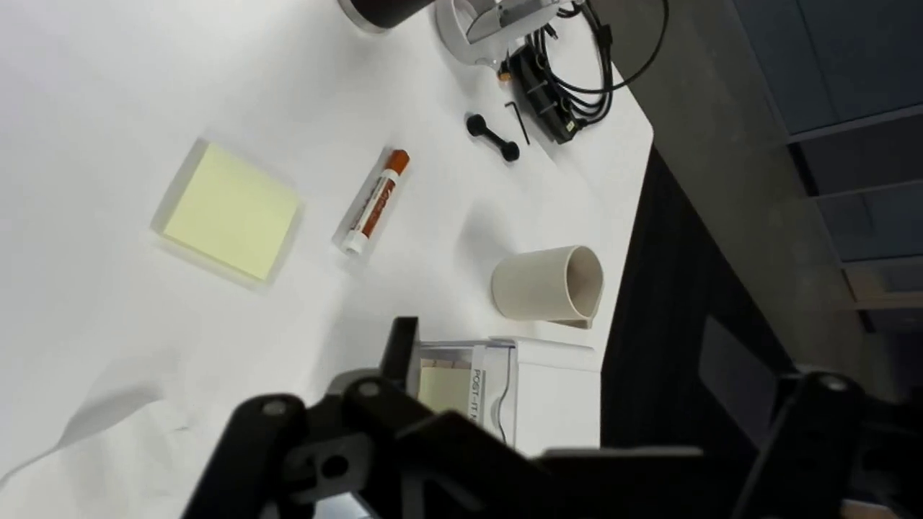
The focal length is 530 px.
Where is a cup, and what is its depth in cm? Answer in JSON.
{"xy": [546, 282], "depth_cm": 54.2}
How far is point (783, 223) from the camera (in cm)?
411.4
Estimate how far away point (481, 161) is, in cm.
60.0
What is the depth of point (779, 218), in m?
4.06
